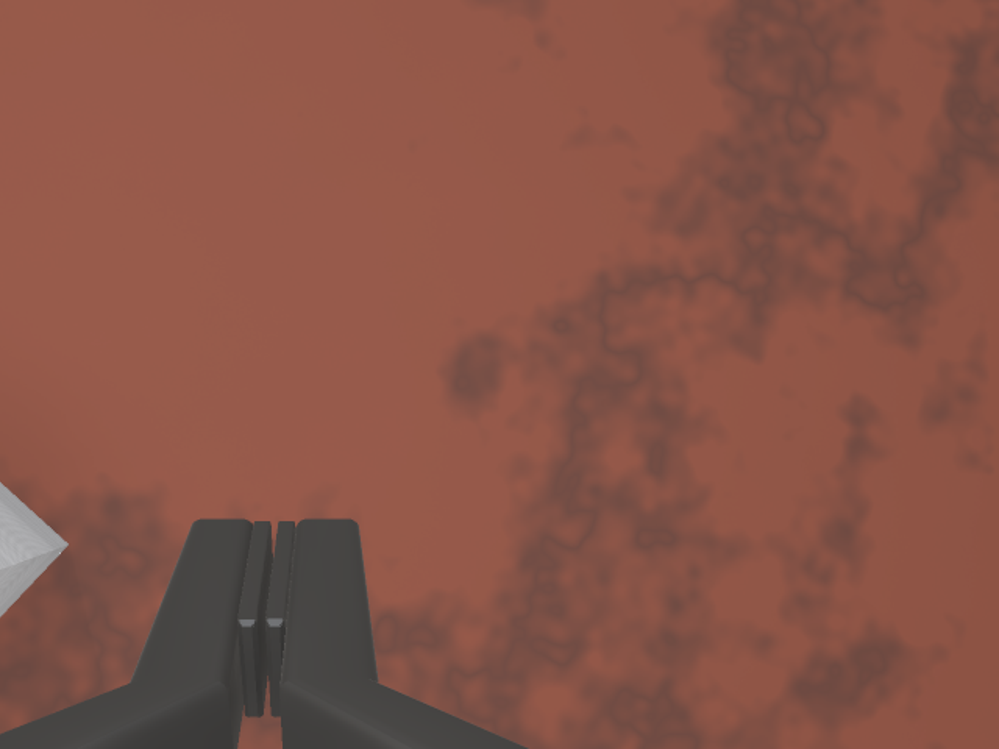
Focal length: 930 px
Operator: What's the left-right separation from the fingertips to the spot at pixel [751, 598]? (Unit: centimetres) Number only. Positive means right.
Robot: +11.3
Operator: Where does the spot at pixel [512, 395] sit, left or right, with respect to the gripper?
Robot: right
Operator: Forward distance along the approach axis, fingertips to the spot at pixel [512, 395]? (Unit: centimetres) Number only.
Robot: 12.9
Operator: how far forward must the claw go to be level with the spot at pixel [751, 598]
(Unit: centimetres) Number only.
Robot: 10.3
